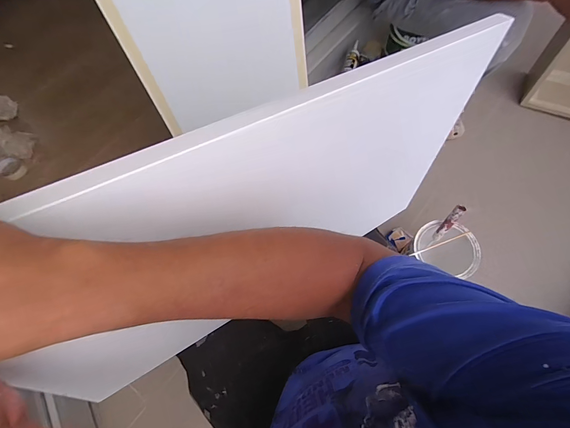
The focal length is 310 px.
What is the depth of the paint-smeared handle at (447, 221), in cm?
79.8
